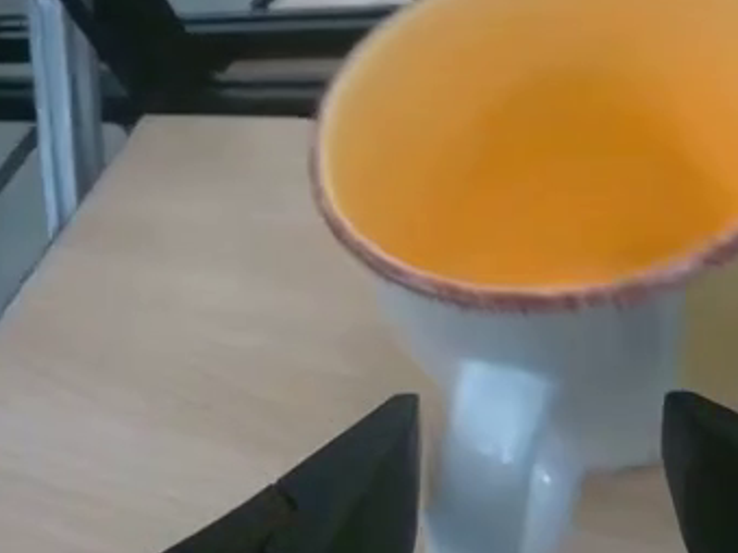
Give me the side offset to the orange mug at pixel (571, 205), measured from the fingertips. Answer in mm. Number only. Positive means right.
13
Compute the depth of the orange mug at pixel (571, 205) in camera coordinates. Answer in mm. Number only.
177
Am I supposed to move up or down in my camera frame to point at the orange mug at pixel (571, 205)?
up
